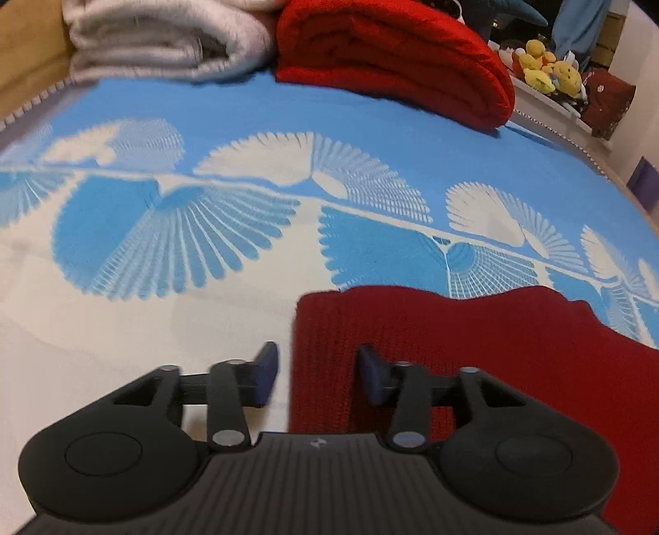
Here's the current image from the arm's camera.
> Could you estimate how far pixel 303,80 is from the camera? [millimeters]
Around 547 millimeters
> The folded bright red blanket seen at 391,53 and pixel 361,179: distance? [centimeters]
Around 37.3 centimeters
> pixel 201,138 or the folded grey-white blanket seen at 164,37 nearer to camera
Pixel 201,138
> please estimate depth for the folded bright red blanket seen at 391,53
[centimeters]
Around 48.9 centimeters
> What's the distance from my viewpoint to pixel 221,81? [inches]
Around 20.4 inches
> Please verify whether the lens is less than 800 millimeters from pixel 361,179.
Yes
